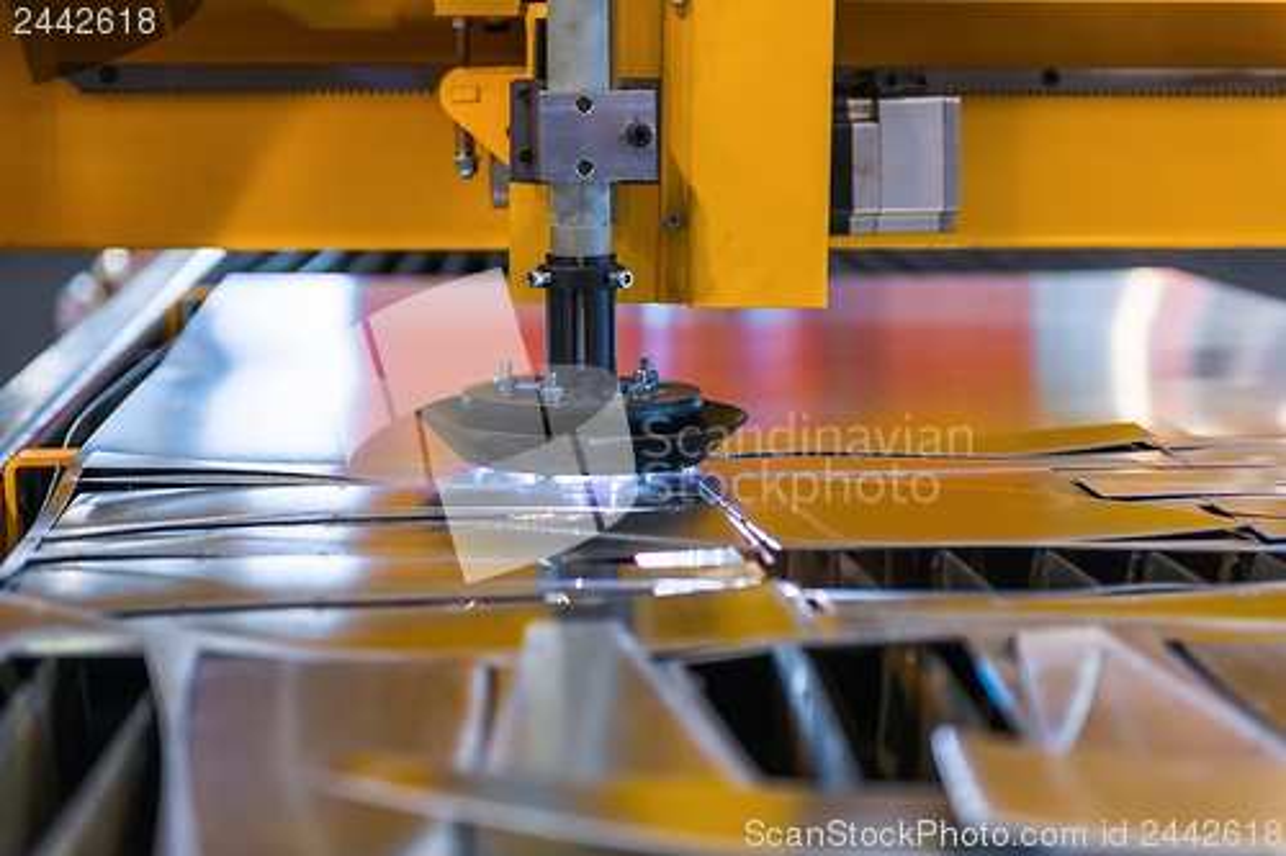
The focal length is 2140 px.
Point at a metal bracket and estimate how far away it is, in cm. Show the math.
Pixel: (585, 134)
Opposite edges: (510, 132), (659, 137)
Size in the image = √((659 - 510)² + (137 - 132)²) = 149 px
Physical size ≈ 10.0 cm
Depth = focal length · physical size / size in the image = 2140 · 10.0 / 149 = 143.6 cm
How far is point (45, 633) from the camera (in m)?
1.181
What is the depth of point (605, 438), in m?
1.486
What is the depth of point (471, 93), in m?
1.656
